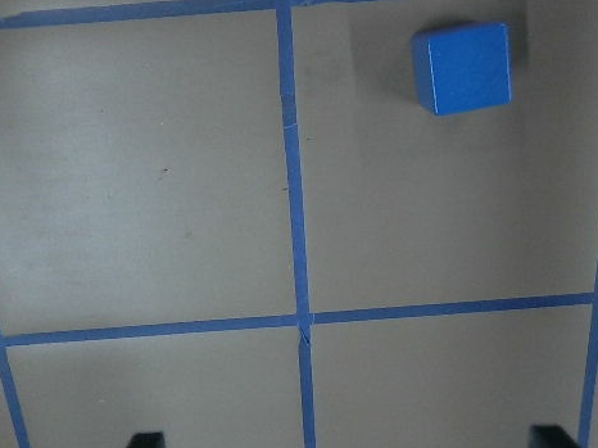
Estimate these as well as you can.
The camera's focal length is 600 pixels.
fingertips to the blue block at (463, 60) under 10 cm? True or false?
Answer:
false
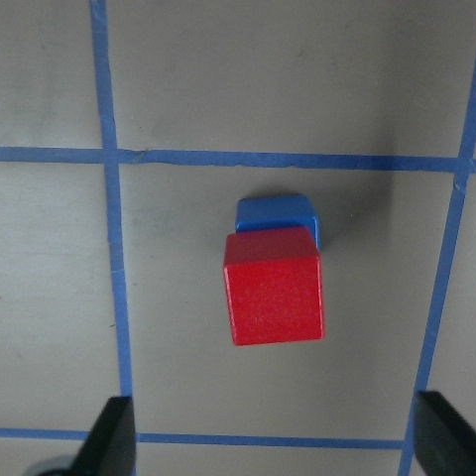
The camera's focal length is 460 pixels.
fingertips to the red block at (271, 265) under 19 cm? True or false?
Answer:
true
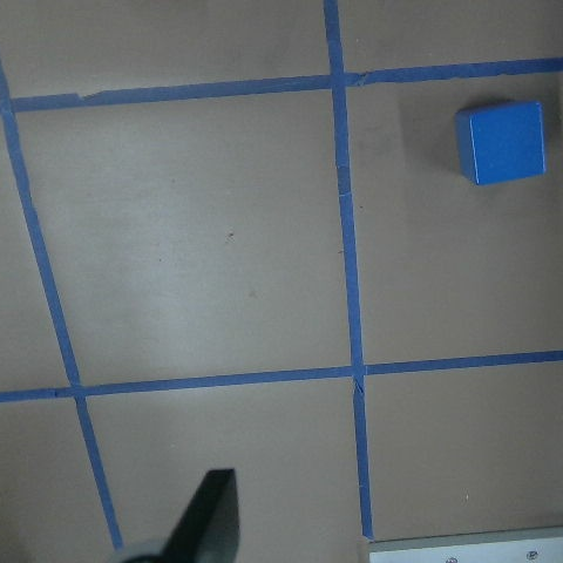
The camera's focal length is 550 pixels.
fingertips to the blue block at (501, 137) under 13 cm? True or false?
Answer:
false
